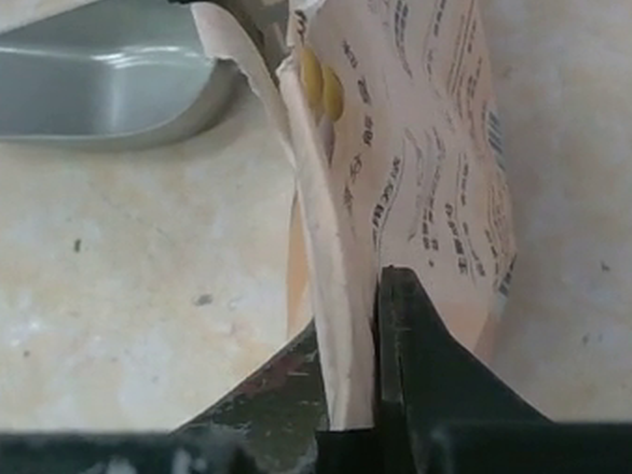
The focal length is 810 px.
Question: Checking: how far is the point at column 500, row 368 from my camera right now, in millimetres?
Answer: Somewhere near 332 mm.

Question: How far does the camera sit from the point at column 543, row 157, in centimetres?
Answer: I'd estimate 35.7 cm.

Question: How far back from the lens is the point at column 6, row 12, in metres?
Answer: It's about 0.458 m away.

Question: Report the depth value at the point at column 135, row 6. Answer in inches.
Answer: Roughly 16.0 in.

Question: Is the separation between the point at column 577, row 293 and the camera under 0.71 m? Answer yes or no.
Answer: Yes.

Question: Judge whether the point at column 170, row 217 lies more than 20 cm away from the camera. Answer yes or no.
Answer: Yes.

